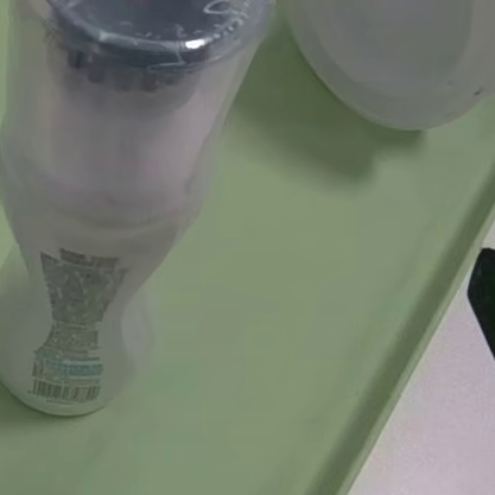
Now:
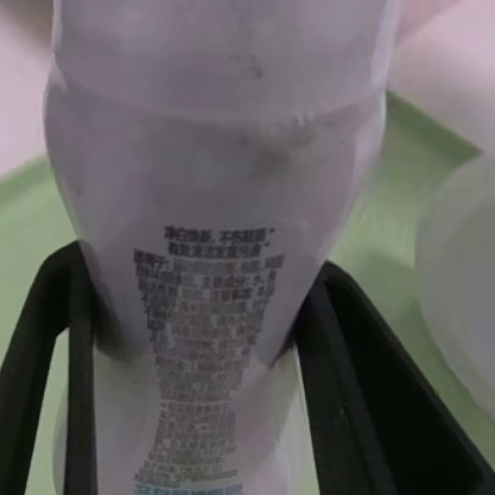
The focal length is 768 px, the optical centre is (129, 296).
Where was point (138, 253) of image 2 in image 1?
moved
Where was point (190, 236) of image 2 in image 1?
moved
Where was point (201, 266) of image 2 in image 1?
moved
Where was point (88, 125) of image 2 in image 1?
moved
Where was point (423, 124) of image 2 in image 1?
out of view
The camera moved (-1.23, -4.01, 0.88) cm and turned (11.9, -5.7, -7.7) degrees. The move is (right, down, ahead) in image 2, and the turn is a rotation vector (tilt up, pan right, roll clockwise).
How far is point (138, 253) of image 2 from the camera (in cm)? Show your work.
Match in image 1: it moved, so can't triangulate
Depth by eye ≈ 12.1 cm
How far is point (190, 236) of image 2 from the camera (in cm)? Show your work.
Match in image 1: it moved, so can't triangulate
Depth by eye ≈ 11.6 cm
